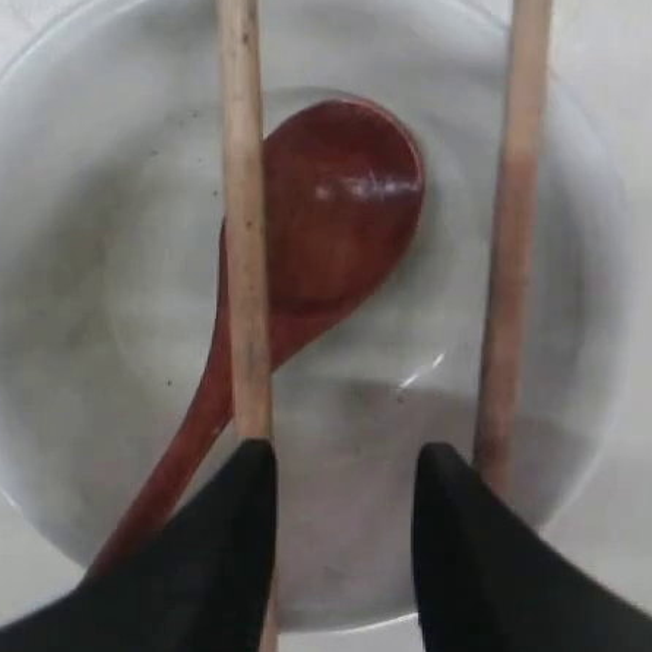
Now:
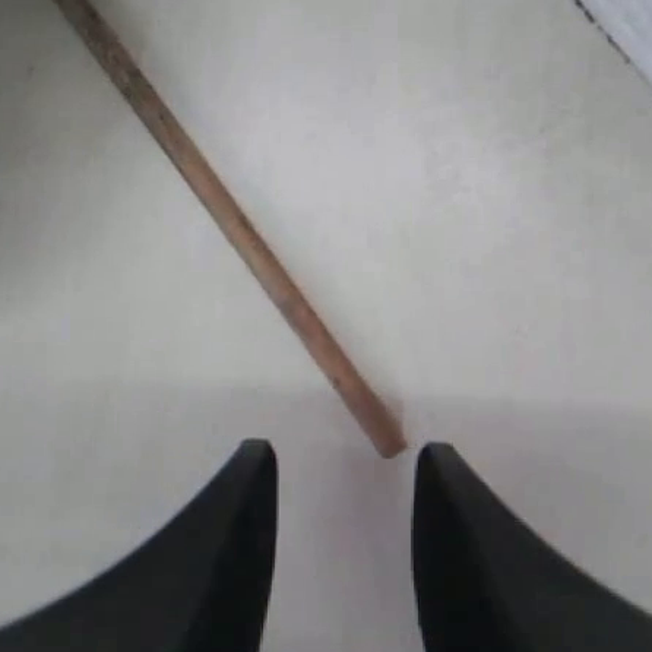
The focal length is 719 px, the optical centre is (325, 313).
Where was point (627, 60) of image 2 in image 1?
out of view
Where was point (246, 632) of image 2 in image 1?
on the gripper
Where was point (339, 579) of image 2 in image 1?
out of view
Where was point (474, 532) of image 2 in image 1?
on the gripper
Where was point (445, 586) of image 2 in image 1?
on the gripper
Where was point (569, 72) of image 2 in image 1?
out of view
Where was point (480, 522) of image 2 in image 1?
on the gripper
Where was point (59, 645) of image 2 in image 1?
on the gripper
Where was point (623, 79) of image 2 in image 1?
out of view
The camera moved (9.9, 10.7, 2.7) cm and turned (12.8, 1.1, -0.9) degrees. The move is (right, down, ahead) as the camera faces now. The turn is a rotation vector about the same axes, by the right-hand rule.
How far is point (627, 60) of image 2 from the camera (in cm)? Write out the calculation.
In image 1: out of view, so can't triangulate
Depth ≈ 14.8 cm
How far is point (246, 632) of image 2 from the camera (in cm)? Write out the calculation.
In image 1: it moves with the camera, so can't triangulate
Depth ≈ 9.1 cm
